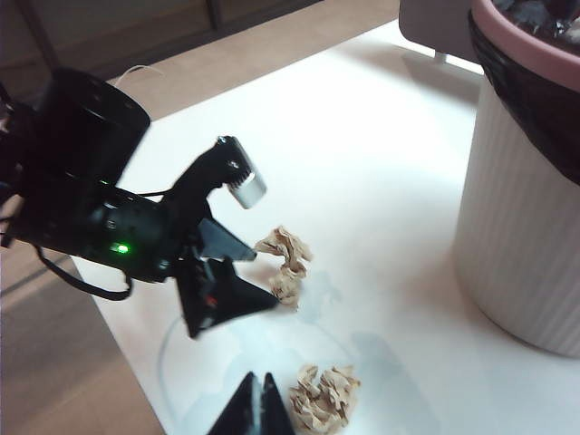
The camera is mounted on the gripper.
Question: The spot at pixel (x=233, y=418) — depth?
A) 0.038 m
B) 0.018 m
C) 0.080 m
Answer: C) 0.080 m

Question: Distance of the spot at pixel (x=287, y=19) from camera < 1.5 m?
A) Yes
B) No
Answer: B) No

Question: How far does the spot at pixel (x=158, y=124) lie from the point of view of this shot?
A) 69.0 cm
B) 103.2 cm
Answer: A) 69.0 cm

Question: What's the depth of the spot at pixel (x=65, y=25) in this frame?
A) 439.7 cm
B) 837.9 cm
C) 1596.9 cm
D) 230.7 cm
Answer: D) 230.7 cm

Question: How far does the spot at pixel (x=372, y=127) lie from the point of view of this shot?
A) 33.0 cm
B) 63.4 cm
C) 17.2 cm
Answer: B) 63.4 cm

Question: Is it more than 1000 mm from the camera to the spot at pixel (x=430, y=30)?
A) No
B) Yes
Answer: A) No

